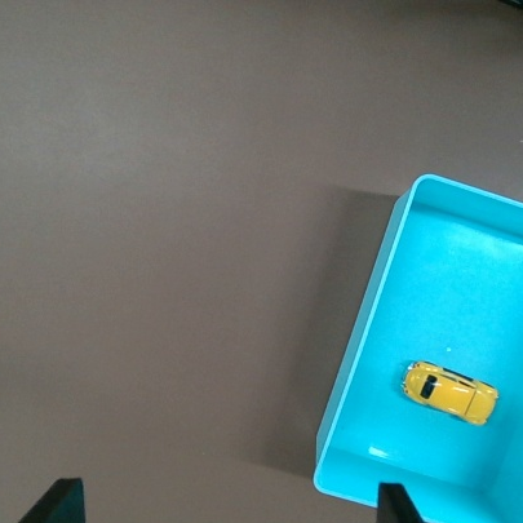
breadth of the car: 44 millimeters
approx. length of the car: 99 millimeters
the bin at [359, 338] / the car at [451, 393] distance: 139 millimeters
